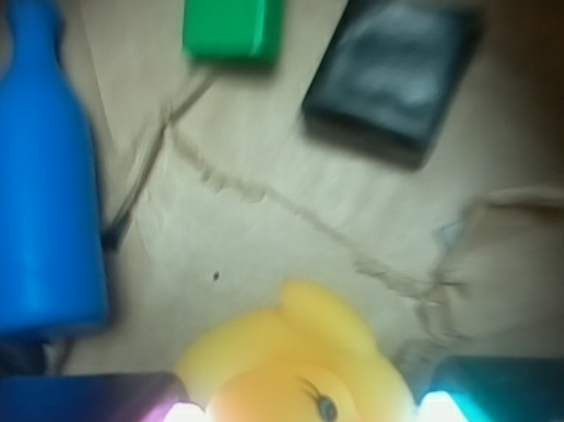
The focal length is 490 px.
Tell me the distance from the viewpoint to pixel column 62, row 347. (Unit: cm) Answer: Around 17.0 centimetres.
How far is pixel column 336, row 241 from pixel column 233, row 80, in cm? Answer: I get 6.9 centimetres.
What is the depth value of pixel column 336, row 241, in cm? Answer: Roughly 17.0 centimetres from the viewpoint.
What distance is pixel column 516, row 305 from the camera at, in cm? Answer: About 16.1 centimetres.
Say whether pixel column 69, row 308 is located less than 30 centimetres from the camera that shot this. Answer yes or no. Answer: yes
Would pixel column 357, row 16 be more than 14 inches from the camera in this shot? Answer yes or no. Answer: no
